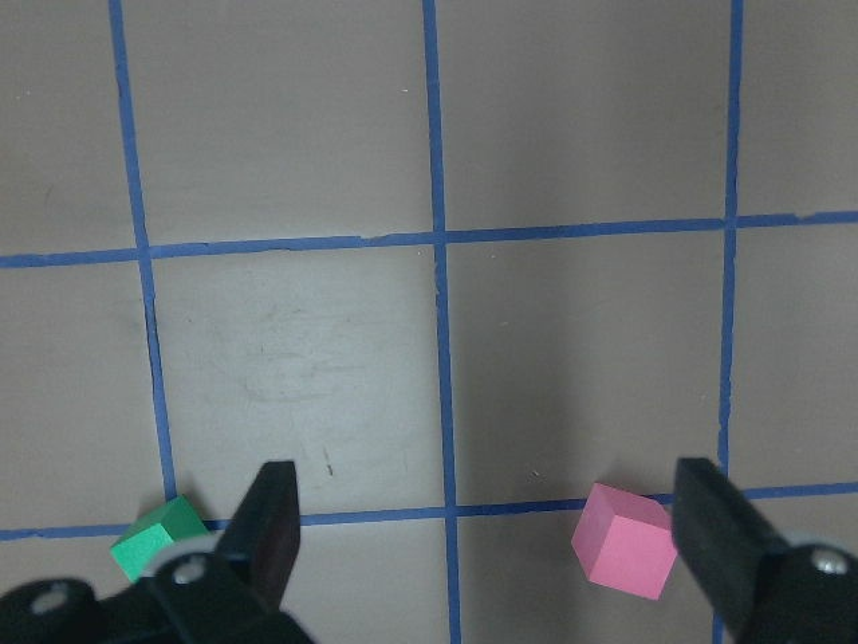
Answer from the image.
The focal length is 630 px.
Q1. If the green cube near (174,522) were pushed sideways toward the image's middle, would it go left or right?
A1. right

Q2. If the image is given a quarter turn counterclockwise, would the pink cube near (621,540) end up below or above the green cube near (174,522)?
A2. above

